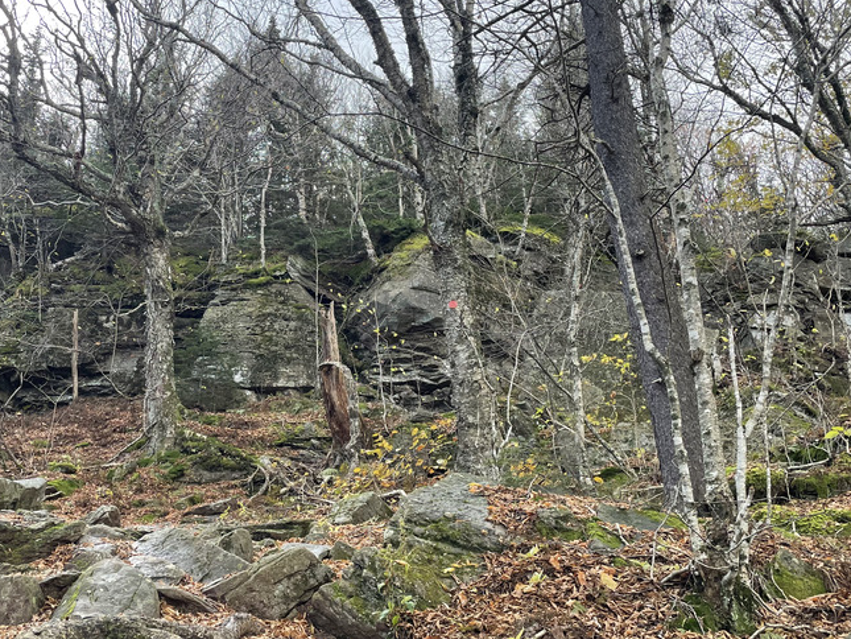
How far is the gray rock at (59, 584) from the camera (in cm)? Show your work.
Edges: (43, 594), (79, 572)
True size ≈ 39.4 cm
Size in the image = sqrt((79 - 43)^2 + (594 - 572)^2) = 42 px
Focal length ≈ 710 px
Depth = focal length * true size / size in the image = 710 * 39.4 / 42 = 666.0 cm
